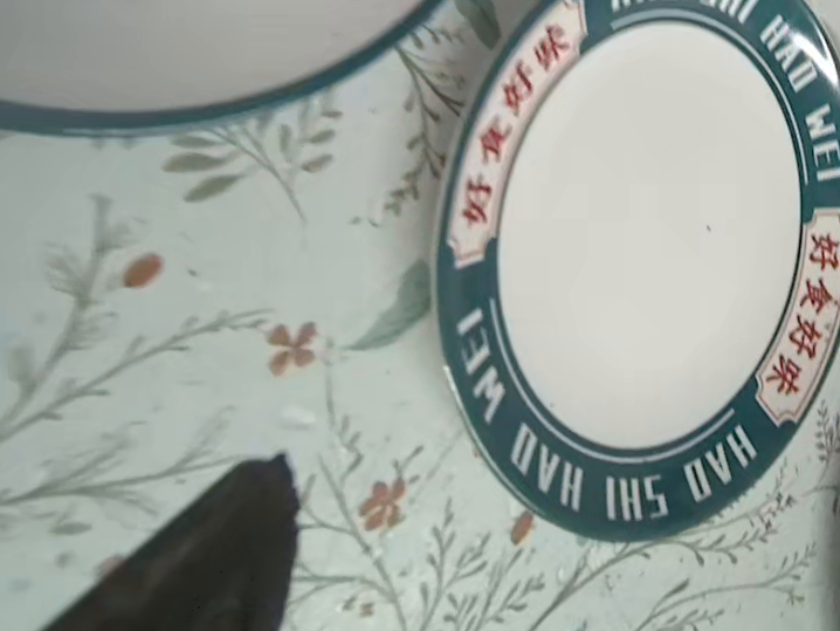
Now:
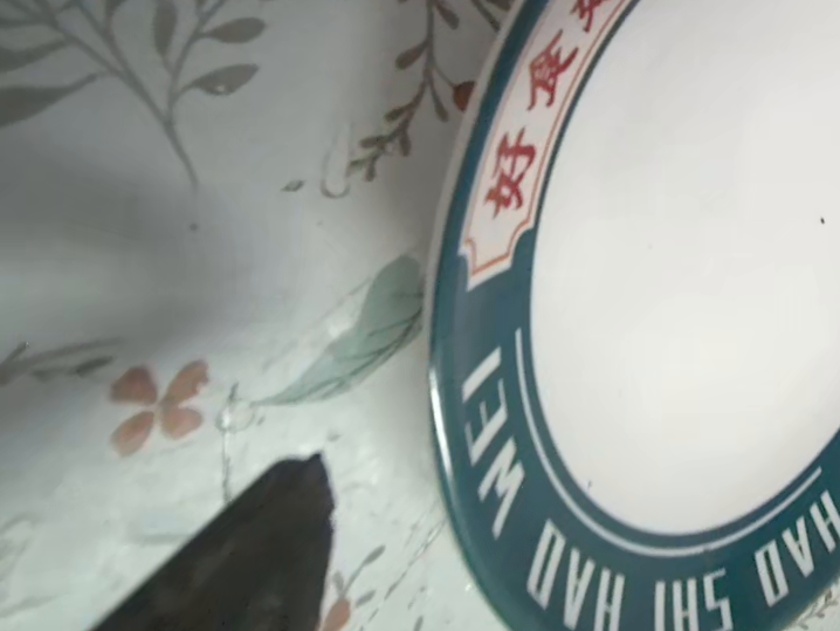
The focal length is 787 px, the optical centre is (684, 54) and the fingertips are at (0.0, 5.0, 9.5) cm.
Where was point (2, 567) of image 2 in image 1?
[220, 434]
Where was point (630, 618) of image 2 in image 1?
[588, 496]
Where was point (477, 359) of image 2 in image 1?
[466, 313]
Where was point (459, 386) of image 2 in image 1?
[455, 327]
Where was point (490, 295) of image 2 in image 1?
[470, 274]
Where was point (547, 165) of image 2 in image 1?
[501, 197]
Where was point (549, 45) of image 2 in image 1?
[491, 125]
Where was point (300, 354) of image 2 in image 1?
[365, 319]
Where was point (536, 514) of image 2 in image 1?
[514, 417]
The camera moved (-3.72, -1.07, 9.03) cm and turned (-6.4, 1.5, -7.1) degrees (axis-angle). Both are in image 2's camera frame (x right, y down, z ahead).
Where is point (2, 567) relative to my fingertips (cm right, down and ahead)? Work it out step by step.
Same point in image 1: (220, 434)
Lens distortion: small
Corrected for the turn = (220, 434) rotated by (6.4, -1.5, 7.1) degrees = (175, 277)
Shift in y = 277 − 567 = -290 px
Pixels from centre = 277 − 54 = 223 px
Depth = (focal length × move down − pixels from centre × move ahead) ÷ shift = (787 × (-1.07) − 223 × 9.03) ÷ (-290) = (-842.09 − 2013.69) ÷ (-290) = -2855.78 ÷ (-290) = 9.8 cm
Right of the camera ≈ -8.5 cm
Down from the camera ≈ 6.0 cm
From the fingertips = (right, down, depth) − fingertips = (-8.5, 6.0, 9.8) − (0.0, 5.0, 9.5) = (-8.5, 1.0, 0.3) cm
Would the fingertips close on that exact spot? no
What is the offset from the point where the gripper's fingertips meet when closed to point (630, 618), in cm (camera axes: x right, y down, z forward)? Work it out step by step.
Same point in image 1: (588, 496)
Lens distortion: small
Corrected for the turn = (588, 496) rotated by (6.4, -1.5, 7.1) degrees = (527, 373)
Shift in y = 373 − 618 = -245 px
Pixels from centre = 373 − 54 = 319 px
Depth = (focal length × move down − pixels from centre × move ahead) ÷ shift = (787 × (-1.07) − 319 × 9.03) ÷ (-245) = (-842.09 − 2880.57) ÷ (-245) = -3722.66 ÷ (-245) = 15.2 cm
Right of the camera ≈ -1.0 cm
Down from the camera ≈ 10.2 cm
From the fingertips = (right, down, depth) − fingertips = (-1.0, 10.2, 15.2) − (0.0, 5.0, 9.5) = (-1.0, 5.2, 5.7) cm
Would the fingertips close on that exact spot? no
